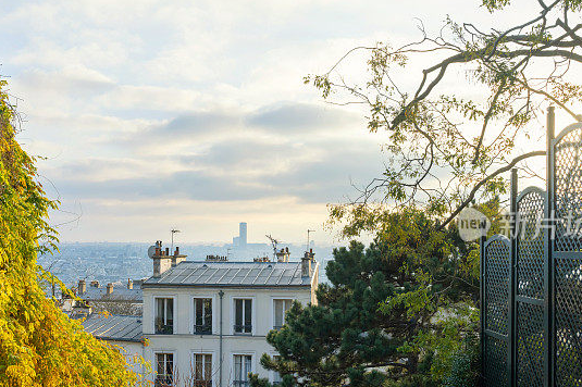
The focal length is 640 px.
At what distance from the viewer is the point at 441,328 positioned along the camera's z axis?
14749 mm

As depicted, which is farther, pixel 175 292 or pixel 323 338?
pixel 175 292

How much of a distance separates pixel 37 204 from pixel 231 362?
70.7ft

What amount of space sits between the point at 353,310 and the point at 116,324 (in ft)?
53.3

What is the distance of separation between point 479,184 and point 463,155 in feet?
2.12

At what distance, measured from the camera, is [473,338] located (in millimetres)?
8721

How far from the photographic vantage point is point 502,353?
753 cm

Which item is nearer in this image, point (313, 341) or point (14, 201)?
point (14, 201)

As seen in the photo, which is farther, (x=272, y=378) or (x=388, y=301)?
(x=272, y=378)

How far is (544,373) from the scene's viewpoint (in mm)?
6230

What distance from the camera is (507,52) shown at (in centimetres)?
910

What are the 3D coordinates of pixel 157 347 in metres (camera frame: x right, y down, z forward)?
(-5.68, 6.54, 26.54)

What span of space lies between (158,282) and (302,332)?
11.8m

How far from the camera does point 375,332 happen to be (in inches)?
623

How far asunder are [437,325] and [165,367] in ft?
47.7

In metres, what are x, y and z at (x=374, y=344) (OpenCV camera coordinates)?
(2.08, 3.75, 15.76)

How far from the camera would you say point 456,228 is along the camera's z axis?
1356cm

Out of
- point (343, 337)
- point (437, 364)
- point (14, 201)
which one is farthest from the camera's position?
point (343, 337)

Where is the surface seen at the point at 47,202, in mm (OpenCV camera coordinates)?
(-2215, 84, 5700)

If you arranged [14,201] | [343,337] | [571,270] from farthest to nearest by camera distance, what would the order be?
[343,337] > [571,270] > [14,201]

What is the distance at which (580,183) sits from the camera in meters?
5.87

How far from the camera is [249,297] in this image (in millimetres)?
26270

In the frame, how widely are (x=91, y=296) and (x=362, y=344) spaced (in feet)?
102
